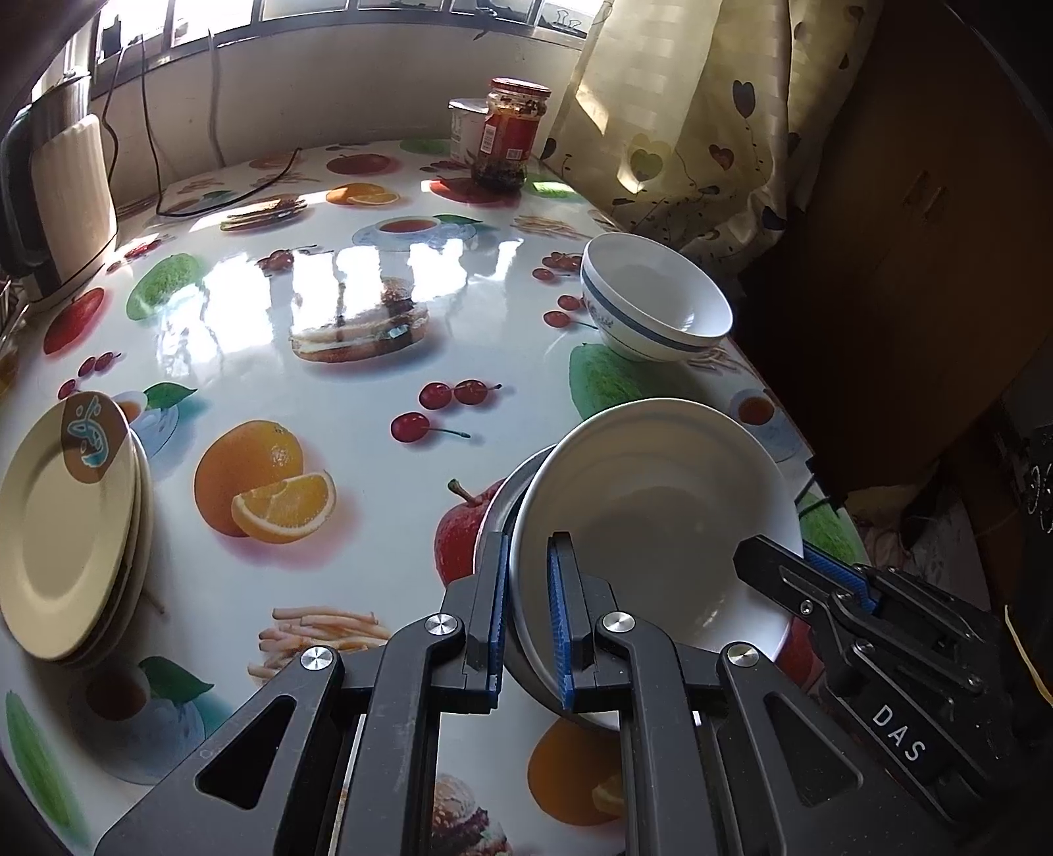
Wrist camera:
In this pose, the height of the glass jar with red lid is 122 millimeters.
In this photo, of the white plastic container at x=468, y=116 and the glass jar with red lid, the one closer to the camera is the glass jar with red lid.
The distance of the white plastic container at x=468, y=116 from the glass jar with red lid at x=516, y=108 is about 90 millimeters.
